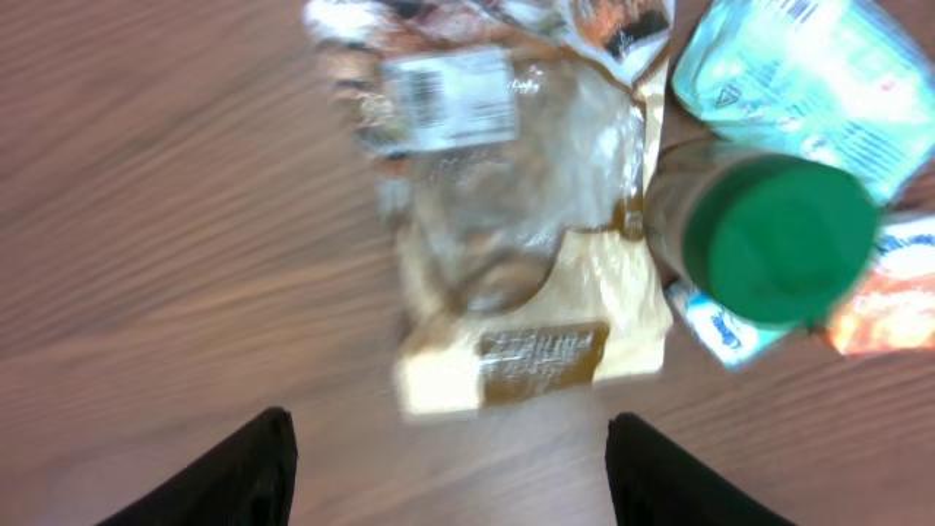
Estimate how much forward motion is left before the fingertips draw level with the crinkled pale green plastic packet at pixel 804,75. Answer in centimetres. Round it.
14 centimetres
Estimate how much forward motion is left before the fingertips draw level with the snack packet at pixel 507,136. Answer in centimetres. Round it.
13 centimetres
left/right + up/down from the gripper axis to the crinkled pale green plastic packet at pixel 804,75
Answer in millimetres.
right: 144 millimetres / up: 60 millimetres
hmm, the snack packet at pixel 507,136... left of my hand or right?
right
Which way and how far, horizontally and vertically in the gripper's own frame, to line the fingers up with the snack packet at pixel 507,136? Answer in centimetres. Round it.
right: 2 centimetres / up: 4 centimetres
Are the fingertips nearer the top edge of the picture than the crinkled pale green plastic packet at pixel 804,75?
no
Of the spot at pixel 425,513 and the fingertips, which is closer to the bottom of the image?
the spot at pixel 425,513
